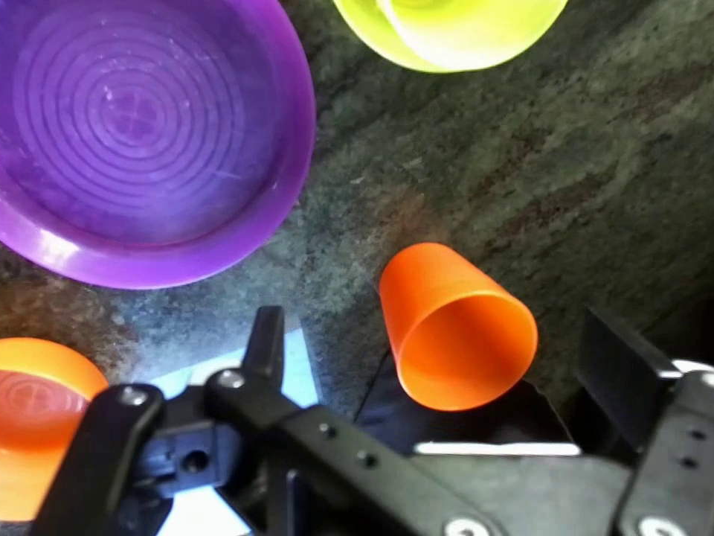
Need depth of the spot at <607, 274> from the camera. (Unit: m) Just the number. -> 0.395
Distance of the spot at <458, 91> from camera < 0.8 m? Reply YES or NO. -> YES
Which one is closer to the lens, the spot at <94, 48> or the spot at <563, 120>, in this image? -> spot at <94, 48>
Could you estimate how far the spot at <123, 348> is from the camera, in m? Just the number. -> 0.342
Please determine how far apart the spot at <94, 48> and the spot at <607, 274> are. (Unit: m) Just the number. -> 0.351
